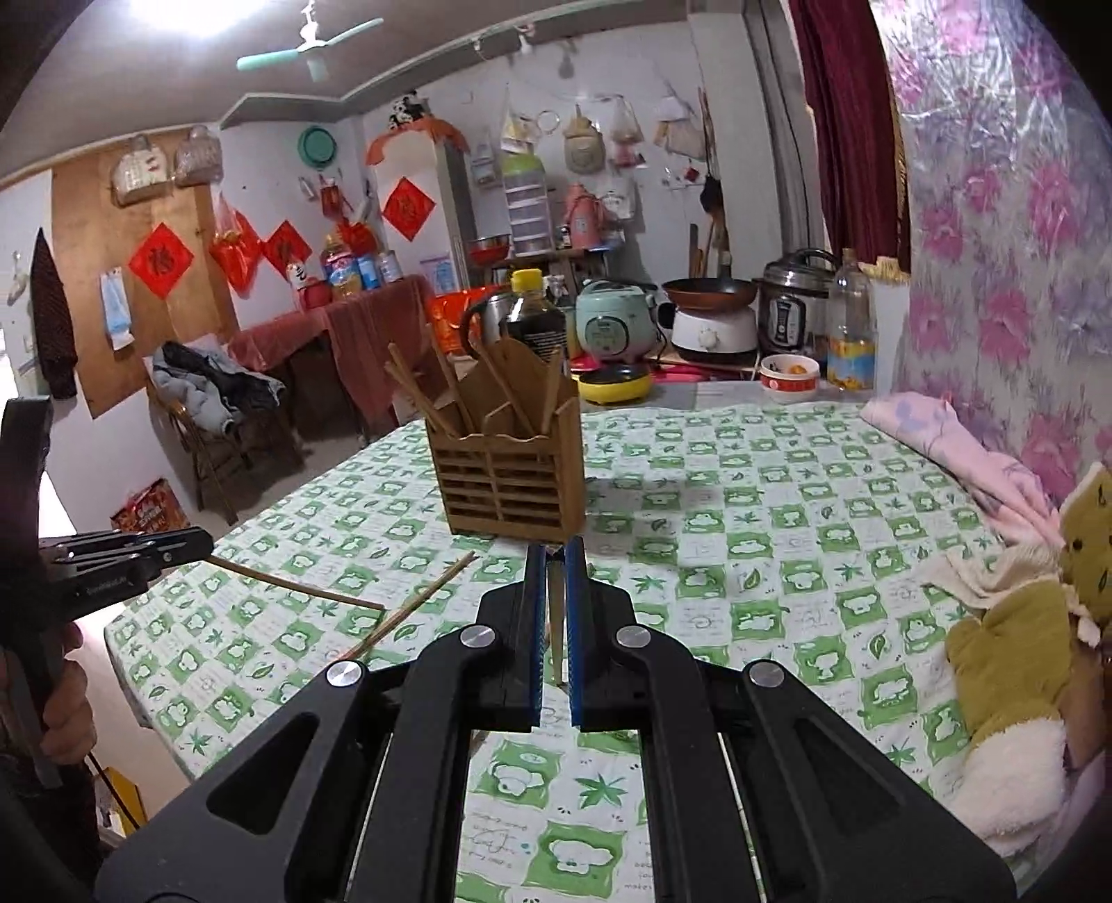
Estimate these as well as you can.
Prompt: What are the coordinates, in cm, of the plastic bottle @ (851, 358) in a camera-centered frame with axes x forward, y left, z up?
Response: (65.4, -55.5, 16.2)

